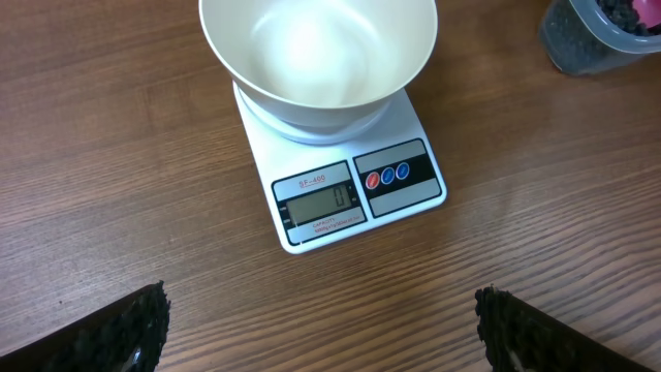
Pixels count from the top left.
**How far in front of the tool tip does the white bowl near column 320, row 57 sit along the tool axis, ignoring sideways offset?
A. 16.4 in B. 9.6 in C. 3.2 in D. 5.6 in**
B. 9.6 in

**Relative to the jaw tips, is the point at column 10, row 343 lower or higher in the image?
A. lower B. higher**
A. lower

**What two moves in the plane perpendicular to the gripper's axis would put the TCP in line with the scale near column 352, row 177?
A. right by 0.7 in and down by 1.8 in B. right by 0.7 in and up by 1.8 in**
A. right by 0.7 in and down by 1.8 in

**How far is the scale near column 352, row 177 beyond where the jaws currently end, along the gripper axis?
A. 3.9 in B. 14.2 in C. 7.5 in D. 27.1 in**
C. 7.5 in

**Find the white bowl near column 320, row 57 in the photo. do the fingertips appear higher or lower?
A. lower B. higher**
A. lower

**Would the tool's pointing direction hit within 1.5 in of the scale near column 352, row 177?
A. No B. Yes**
A. No

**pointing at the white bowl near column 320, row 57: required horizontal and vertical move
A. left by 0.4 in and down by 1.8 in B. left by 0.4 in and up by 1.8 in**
B. left by 0.4 in and up by 1.8 in

